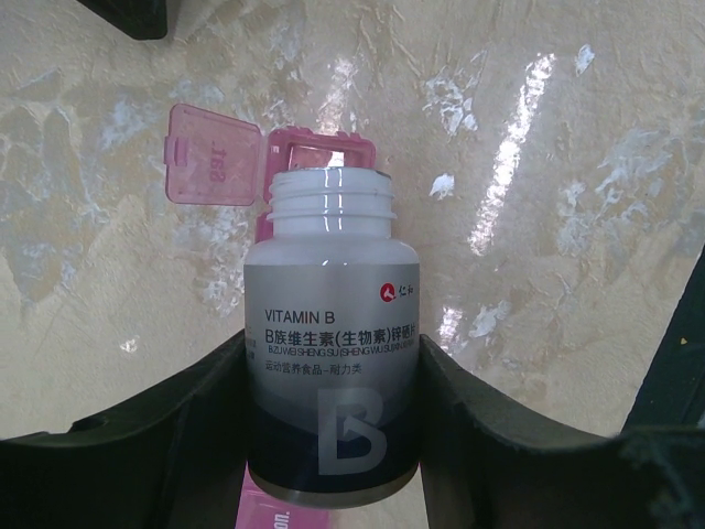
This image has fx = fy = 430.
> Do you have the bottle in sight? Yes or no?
yes
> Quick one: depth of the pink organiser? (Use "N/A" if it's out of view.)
0.153m
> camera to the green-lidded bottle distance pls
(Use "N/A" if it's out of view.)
N/A
